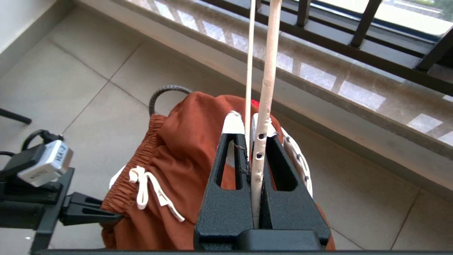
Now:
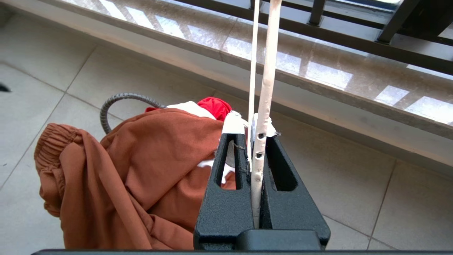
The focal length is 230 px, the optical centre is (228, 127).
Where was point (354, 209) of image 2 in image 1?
[369, 232]
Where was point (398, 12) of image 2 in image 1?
[440, 44]
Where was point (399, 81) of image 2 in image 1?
[433, 110]
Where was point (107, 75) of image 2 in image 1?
[148, 70]
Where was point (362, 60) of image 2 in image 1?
[398, 85]
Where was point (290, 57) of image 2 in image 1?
[327, 74]
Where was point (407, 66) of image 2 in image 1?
[443, 97]
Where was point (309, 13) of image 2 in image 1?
[352, 36]
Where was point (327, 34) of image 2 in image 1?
[366, 56]
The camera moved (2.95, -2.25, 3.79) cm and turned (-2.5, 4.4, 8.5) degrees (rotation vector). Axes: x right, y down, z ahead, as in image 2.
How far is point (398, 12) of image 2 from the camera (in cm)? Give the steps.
Match in image 1: (440, 44)
Lens distortion: small
With the camera's turn undone = (440, 44) rotated by (2.5, -4.4, -8.5) degrees = (399, 10)
Shift in y = 10 - 12 = -2 px, too small to triangulate
Depth ~ 34.7 cm
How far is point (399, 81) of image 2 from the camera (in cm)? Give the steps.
Match in image 1: (433, 110)
Lens distortion: small
With the camera's turn undone = (433, 110) rotated by (2.5, -4.4, -8.5) degrees = (399, 74)
Shift in y = 74 - 81 = -7 px, too small to triangulate
Depth ~ 42.8 cm
